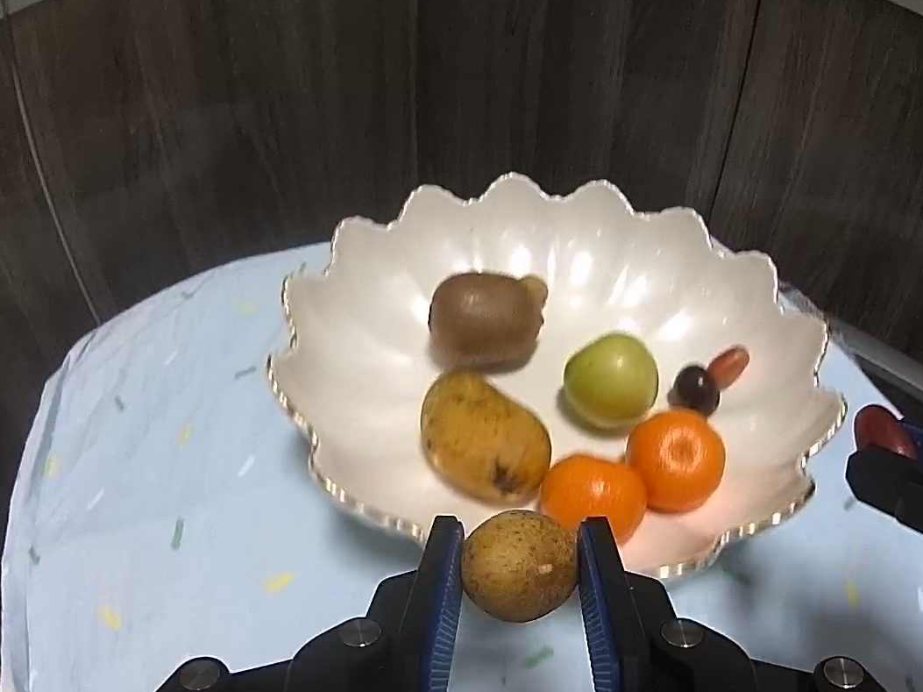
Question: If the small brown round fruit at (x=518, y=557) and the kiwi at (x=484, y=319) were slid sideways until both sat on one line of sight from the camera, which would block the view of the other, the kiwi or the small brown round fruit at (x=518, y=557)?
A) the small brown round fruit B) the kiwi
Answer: A

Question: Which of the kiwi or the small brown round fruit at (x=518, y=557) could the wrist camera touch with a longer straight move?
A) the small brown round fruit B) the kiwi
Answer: B

